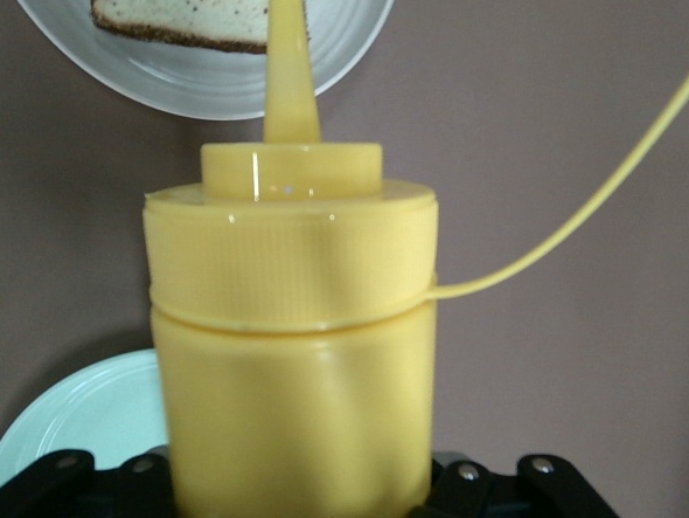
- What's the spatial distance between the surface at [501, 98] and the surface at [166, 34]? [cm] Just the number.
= 20.9
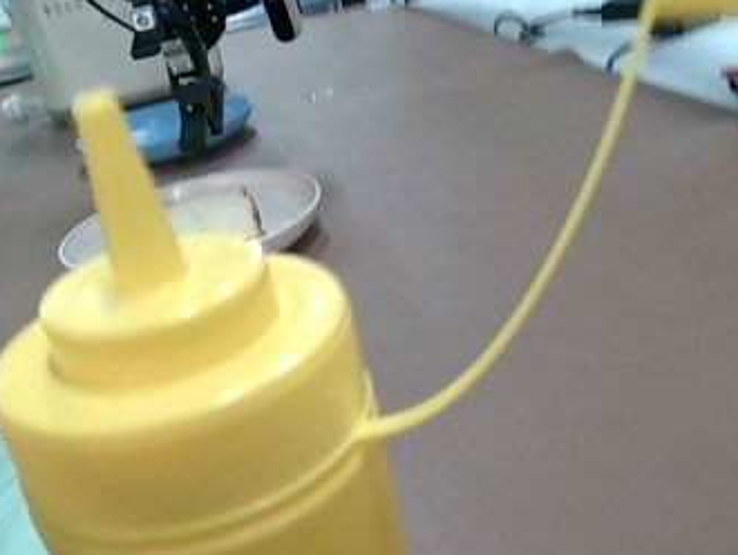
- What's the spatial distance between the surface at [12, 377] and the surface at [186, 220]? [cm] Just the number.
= 56.4
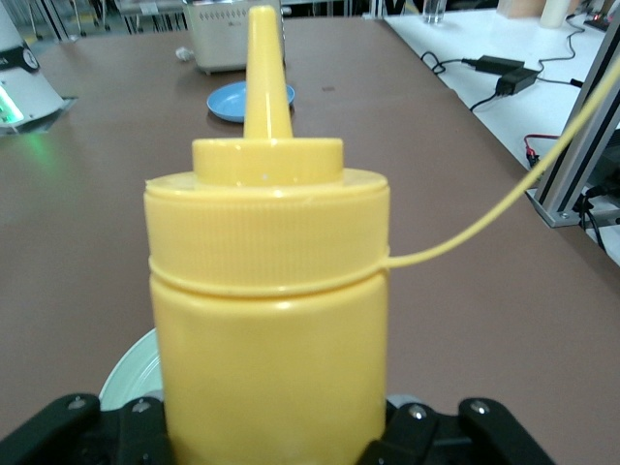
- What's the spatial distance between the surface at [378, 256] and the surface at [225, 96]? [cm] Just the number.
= 89.8
